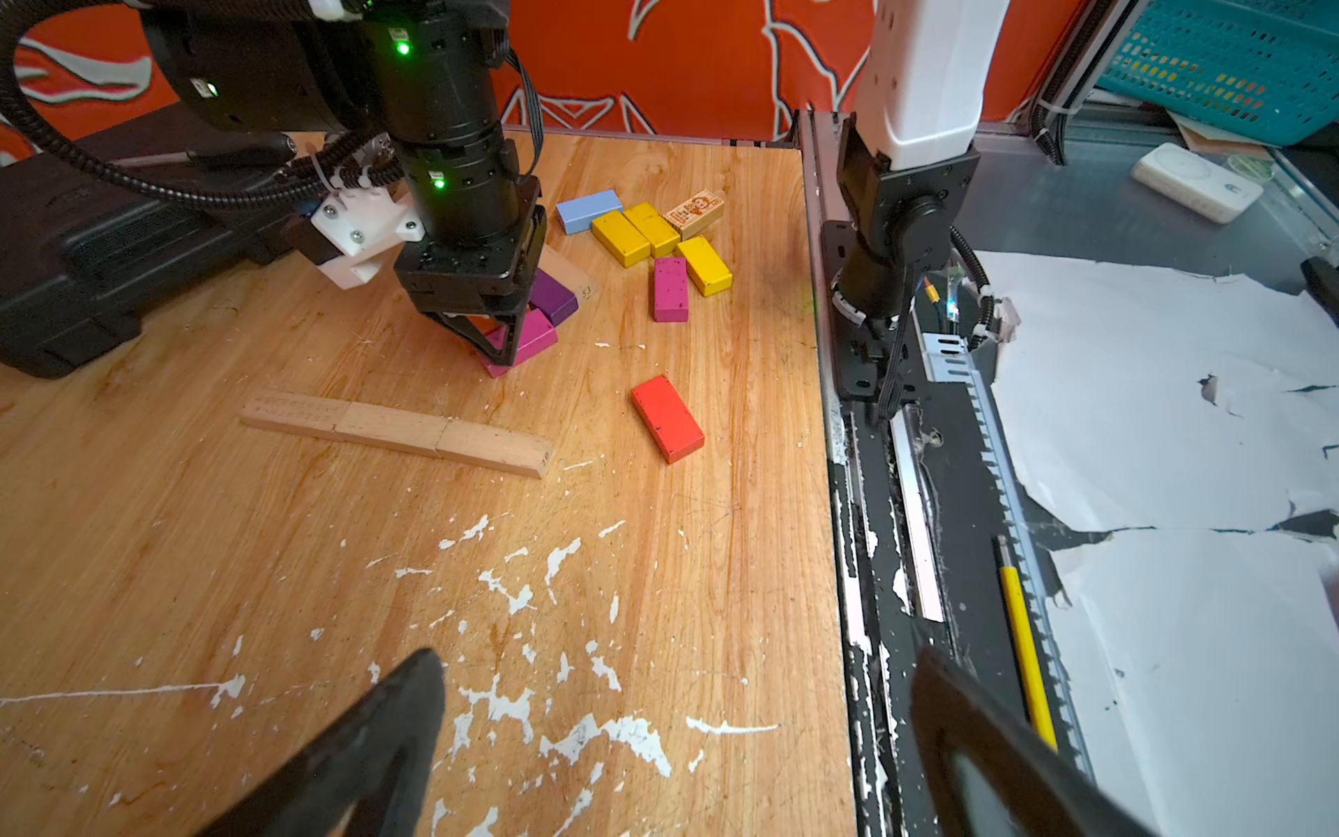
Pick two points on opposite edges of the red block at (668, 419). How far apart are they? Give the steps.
Real span ≈ 6.2 cm
Edge pixels: (647, 381), (688, 453)
Span in pixels = √((688 - 647)² + (453 - 381)²) = 83 px
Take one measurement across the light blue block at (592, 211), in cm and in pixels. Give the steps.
Real span ≈ 6.1 cm
Edge pixels: (560, 220), (620, 204)
Span in pixels = √((620 - 560)² + (220 - 204)²) = 62 px
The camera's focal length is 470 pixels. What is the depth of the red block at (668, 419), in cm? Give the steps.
Distance from the camera = focal length · real span / span in pixels = 470 · 6.2 / 83 = 35.1 cm
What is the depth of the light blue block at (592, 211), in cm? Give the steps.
Distance from the camera = focal length · real span / span in pixels = 470 · 6.1 / 62 = 46.2 cm
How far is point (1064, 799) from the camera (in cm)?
6.1
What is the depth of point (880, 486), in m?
0.34
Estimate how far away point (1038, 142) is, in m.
0.57
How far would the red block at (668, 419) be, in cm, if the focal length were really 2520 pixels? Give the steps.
Distance from the camera = focal length · real span / span in pixels = 2520 · 6.2 / 83 = 188.2 cm
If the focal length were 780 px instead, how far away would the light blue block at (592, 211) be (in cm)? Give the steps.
Distance from the camera = focal length · real span / span in pixels = 780 · 6.1 / 62 = 76.7 cm
